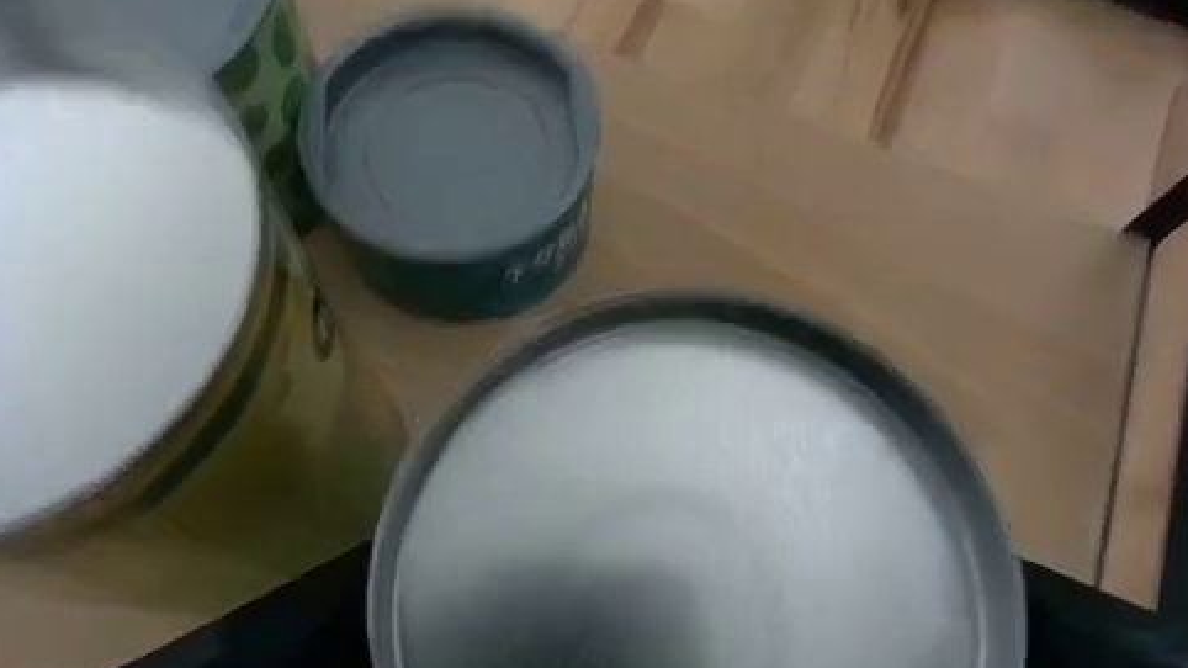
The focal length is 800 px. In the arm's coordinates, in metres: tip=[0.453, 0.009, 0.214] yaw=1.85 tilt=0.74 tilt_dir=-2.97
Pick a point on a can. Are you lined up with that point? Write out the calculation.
Can: at (449, 124)
Spot straight below the gripper: (695, 577)
Gap right in the picture ~ -0.046 m
Gap up in the picture ~ 0.111 m
Picture right, in the arm's axes = (cos(yaw), sin(yaw)) = (cos(1.85), sin(1.85)) = (-0.276, 0.961)
Picture up, in the arm's axes = (-sin(yaw), cos(yaw)) = (-0.961, -0.276)
Move = gap right * picture right + gap up * picture up = -0.046 * (-0.276, 0.961) + 0.111 * (-0.961, -0.276) = (-0.094, -0.075) m
Goal = tip + move = (0.453, 0.009) + (-0.094, -0.075) = (0.359, -0.066) m
Distance to move = sqrt((-0.094)**2 + (-0.075)**2) = 0.120 m
Lined up (within 0.02 m)? 0.120 >= 0.02, so no
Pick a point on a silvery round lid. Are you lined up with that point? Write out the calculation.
Silvery round lid: at (701, 632)
Spot straight below the gripper: (695, 577)
Gap right in the picture ~ -0.004 m
Gap up in the picture ~ -0.011 m
Picture right, in the arm's axes = (cos(yaw), sin(yaw)) = (cos(1.85), sin(1.85)) = (-0.276, 0.961)
Picture up, in the arm's axes = (-sin(yaw), cos(yaw)) = (-0.961, -0.276)
Move = gap right * picture right + gap up * picture up = -0.004 * (-0.276, 0.961) + (-0.011) * (-0.961, -0.276) = (0.012, -0.001) m
Goal = tip + move = (0.453, 0.009) + (0.012, -0.001) = (0.465, 0.008) m
Distance to move = sqrt(0.012**2 + (-0.001)**2) = 0.012 m
Lined up (within 0.02 m)? 0.012 < 0.02, so yes
